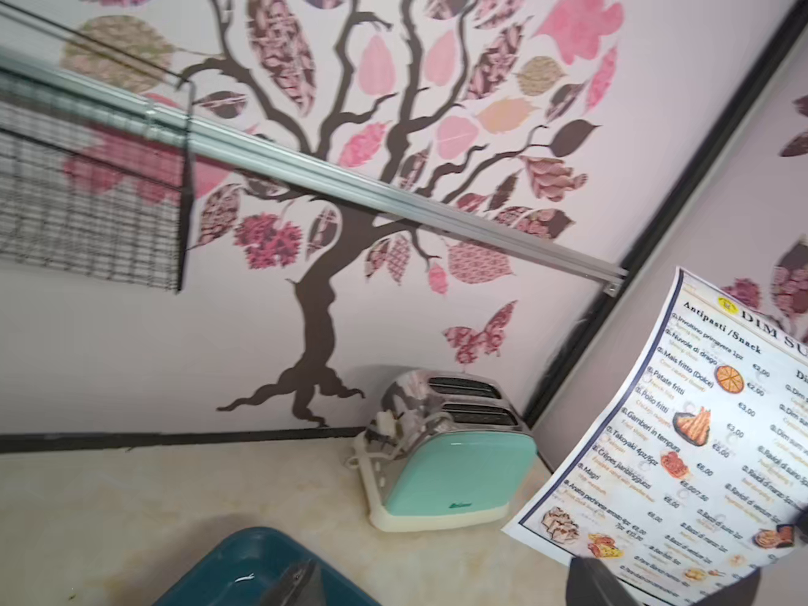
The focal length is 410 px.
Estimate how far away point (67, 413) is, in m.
0.545
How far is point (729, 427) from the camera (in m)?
0.210
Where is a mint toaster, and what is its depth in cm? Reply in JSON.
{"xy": [446, 453], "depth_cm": 59.2}
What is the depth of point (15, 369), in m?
0.486
